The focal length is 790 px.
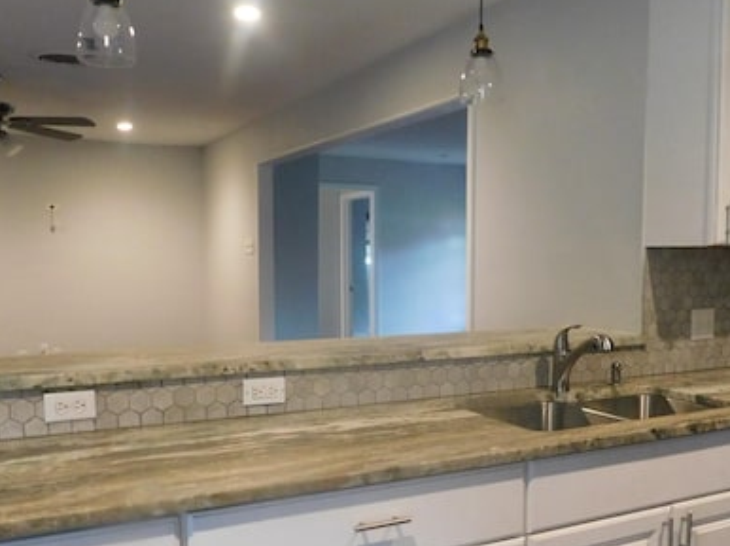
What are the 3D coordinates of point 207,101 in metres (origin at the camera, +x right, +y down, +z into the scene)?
(-1.03, -1.13, 5.49)

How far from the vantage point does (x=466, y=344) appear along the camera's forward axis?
7.92 ft

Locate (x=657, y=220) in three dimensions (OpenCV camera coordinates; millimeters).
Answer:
(961, -175, 2560)

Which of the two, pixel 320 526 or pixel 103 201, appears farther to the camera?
pixel 103 201

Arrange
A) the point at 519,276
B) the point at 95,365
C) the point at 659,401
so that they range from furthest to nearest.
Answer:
the point at 519,276 > the point at 659,401 > the point at 95,365

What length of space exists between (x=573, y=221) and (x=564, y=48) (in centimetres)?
65

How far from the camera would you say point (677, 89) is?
2.49m

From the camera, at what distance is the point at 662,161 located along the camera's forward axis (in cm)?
253

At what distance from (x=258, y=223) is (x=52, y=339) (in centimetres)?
234

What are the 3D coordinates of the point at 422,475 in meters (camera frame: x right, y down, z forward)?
(0.12, 0.42, 1.60)

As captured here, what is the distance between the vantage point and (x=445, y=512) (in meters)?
1.65

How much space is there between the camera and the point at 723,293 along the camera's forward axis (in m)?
2.80

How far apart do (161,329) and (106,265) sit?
0.76m

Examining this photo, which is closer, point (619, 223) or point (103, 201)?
point (619, 223)

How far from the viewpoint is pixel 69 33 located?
4004 millimetres

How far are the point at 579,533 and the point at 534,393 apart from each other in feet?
2.18

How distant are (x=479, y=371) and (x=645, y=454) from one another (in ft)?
2.10

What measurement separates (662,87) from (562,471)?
4.60 ft

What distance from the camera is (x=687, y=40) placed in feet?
8.04

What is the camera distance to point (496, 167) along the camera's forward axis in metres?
3.42

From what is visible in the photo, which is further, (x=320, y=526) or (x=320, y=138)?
(x=320, y=138)

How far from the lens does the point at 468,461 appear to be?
165 centimetres

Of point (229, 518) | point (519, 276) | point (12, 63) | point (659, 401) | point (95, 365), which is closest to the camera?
point (229, 518)
